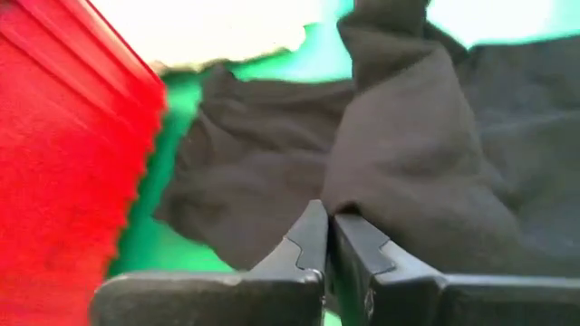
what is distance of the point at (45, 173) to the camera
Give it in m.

0.236

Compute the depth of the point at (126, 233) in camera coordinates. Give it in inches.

13.3

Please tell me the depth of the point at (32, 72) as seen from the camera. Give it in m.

0.232

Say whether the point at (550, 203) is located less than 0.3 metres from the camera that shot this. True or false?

true

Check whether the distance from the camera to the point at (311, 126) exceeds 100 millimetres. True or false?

true

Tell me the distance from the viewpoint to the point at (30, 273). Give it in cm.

22.2

